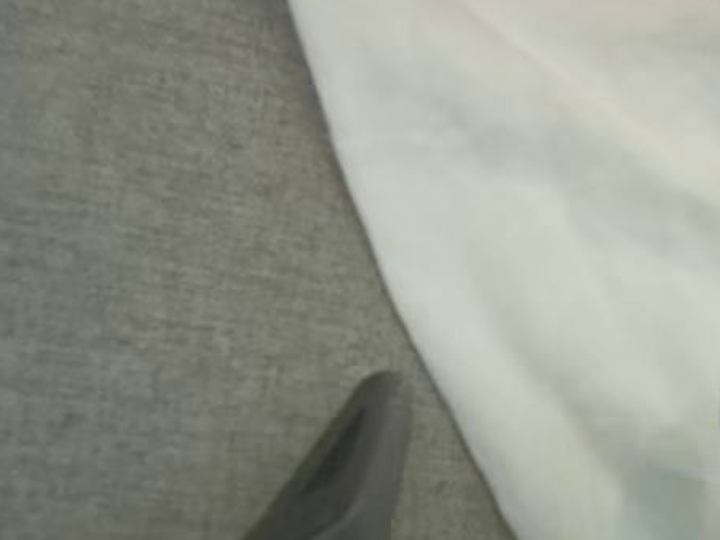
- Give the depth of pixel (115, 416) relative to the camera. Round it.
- 11 centimetres
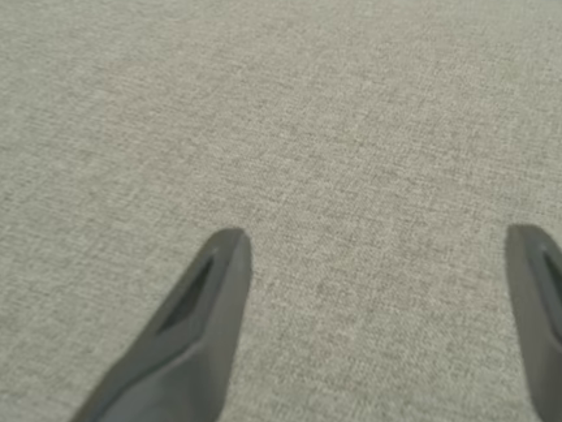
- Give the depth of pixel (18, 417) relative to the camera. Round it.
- 15 centimetres
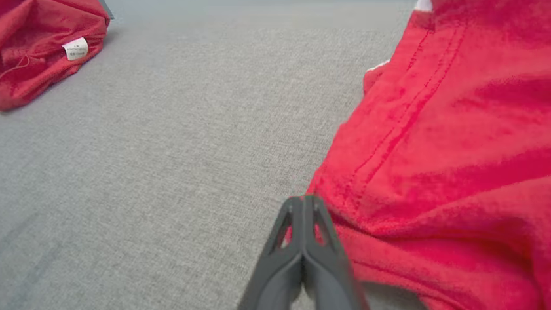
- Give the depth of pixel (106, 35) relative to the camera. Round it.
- 47 centimetres
